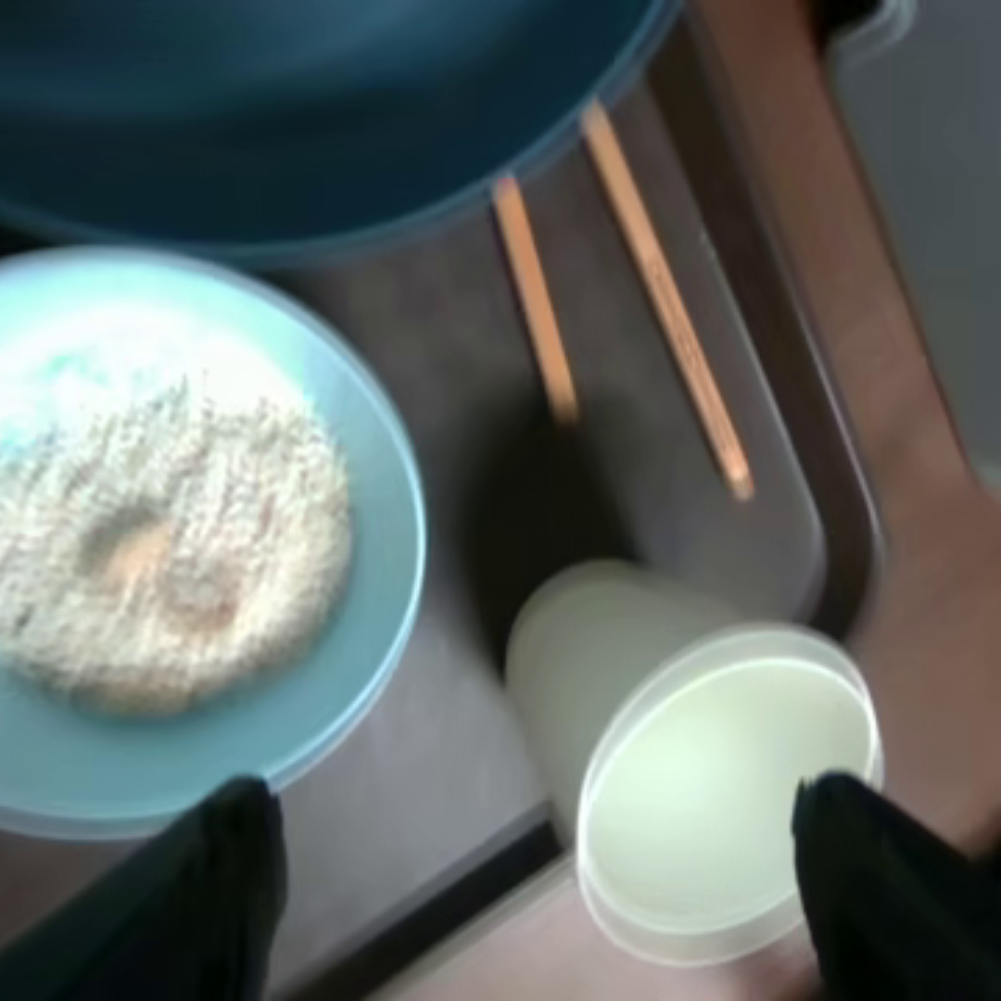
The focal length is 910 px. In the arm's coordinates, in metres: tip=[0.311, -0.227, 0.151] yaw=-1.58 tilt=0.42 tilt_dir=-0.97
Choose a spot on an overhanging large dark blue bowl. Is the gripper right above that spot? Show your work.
Overhanging large dark blue bowl: pixel (237, 129)
Spot straight below the gripper: (335, 526)
Offset right in the picture ~ -0.018 m
Offset up in the picture ~ 0.090 m
Picture right, in the arm's axes = (cos(yaw), sin(yaw)) = (cos(-1.58), sin(-1.58)) = (-0.009, -1.000)
Picture up, in the arm's axes = (-sin(yaw), cos(yaw)) = (1.000, -0.009)
Move = offset right * picture right + offset up * picture up = -0.018 * (-0.009, -1.000) + 0.090 * (1.000, -0.009) = (0.090, 0.017) m
Target = tip + move = (0.311, -0.227) + (0.090, 0.017) = (0.401, -0.210) m
Distance to move = sqrt(0.090**2 + 0.017**2) = 0.092 m
Lined up (within 0.02 m)? 0.092 >= 0.02, so no
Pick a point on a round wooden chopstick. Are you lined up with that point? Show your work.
Round wooden chopstick: pixel (615, 154)
Spot straight below the gripper: (335, 526)
Offset right in the picture ~ 0.079 m
Offset up in the picture ~ 0.092 m
Picture right, in the arm's axes = (cos(yaw), sin(yaw)) = (cos(-1.58), sin(-1.58)) = (-0.009, -1.000)
Picture up, in the arm's axes = (-sin(yaw), cos(yaw)) = (1.000, -0.009)
Move = offset right * picture right + offset up * picture up = 0.079 * (-0.009, -1.000) + 0.092 * (1.000, -0.009) = (0.091, -0.080) m
Target = tip + move = (0.311, -0.227) + (0.091, -0.080) = (0.402, -0.307) m
Distance to move = sqrt(0.091**2 + (-0.080)**2) = 0.121 m
Lined up (within 0.02 m)? 0.121 >= 0.02, so no
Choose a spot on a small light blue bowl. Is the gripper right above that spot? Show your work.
Small light blue bowl: pixel (34, 766)
Spot straight below the gripper: (335, 526)
Offset right in the picture ~ -0.068 m
Offset up in the picture ~ -0.046 m
Picture right, in the arm's axes = (cos(yaw), sin(yaw)) = (cos(-1.58), sin(-1.58)) = (-0.009, -1.000)
Picture up, in the arm's axes = (-sin(yaw), cos(yaw)) = (1.000, -0.009)
Move = offset right * picture right + offset up * picture up = -0.068 * (-0.009, -1.000) + (-0.046) * (1.000, -0.009) = (-0.045, 0.068) m
Target = tip + move = (0.311, -0.227) + (-0.045, 0.068) = (0.266, -0.159) m
Distance to move = sqrt((-0.045)**2 + 0.068**2) = 0.082 m
Lined up (within 0.02 m)? 0.082 >= 0.02, so no
